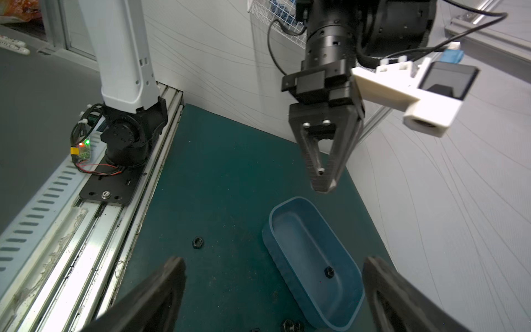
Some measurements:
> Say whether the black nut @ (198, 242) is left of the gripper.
Yes
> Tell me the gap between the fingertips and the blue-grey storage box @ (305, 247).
17.4in
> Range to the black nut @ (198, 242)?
14.6in
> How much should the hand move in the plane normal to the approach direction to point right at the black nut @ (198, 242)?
Left: 5.8in; down: 8.3in
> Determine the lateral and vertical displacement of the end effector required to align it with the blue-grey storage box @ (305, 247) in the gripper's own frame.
Right: 3.6in; down: 12.7in
